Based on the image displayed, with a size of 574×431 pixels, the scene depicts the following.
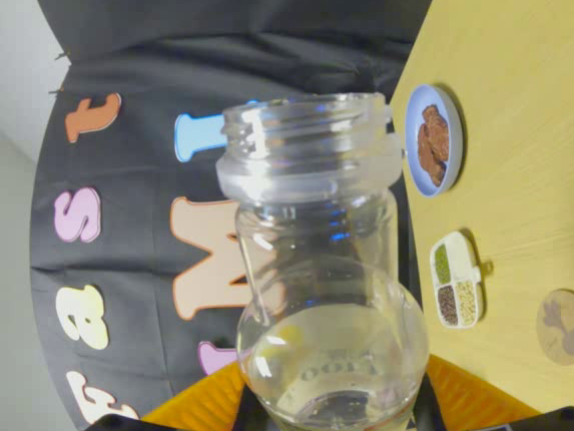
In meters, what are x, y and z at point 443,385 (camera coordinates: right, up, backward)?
(0.054, -0.072, -0.095)

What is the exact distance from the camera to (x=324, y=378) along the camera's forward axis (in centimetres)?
8.6

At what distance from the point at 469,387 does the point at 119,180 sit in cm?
99.9

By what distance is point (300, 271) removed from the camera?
8.2cm

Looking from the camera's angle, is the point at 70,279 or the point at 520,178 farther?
the point at 70,279

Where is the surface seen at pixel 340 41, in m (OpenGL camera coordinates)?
(0.138, 0.622, -0.881)

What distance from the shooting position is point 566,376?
191 millimetres

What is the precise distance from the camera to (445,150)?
1.427 feet

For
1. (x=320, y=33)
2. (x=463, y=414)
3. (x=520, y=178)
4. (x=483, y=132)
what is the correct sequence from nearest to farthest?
(x=463, y=414)
(x=520, y=178)
(x=483, y=132)
(x=320, y=33)

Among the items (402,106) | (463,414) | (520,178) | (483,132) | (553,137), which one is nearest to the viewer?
(463,414)

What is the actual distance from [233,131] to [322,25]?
101.4 cm

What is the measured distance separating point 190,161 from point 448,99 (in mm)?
682

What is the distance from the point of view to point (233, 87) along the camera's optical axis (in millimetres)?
897

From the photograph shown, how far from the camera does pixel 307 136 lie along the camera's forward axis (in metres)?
0.07

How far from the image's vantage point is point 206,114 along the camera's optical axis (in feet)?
2.94

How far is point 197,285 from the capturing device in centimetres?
80.1

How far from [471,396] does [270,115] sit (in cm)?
11.7

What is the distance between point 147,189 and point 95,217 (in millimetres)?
207

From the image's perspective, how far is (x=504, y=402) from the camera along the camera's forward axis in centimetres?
7.4

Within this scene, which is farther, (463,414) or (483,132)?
(483,132)

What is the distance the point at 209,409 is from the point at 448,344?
495 mm

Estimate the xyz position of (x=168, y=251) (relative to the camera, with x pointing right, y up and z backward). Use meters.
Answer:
(-0.317, -0.104, -0.830)
